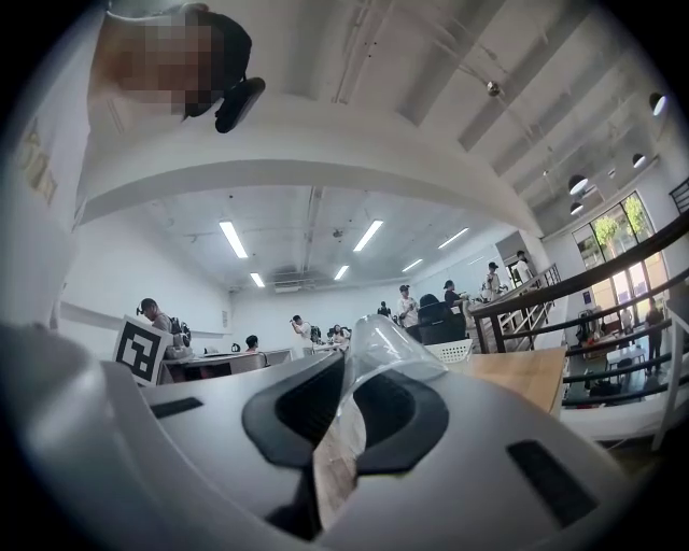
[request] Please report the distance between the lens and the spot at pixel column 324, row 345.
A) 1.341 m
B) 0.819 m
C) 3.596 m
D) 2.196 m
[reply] C
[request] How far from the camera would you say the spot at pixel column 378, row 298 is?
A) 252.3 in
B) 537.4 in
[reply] A
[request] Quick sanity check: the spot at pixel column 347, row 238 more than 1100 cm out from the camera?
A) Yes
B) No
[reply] B
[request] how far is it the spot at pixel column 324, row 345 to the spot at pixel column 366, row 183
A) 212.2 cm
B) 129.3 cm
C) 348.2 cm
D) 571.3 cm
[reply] C
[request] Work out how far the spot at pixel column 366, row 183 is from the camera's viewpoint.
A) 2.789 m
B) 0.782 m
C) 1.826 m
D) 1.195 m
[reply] D
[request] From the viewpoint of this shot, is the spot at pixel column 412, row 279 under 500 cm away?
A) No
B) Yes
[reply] A
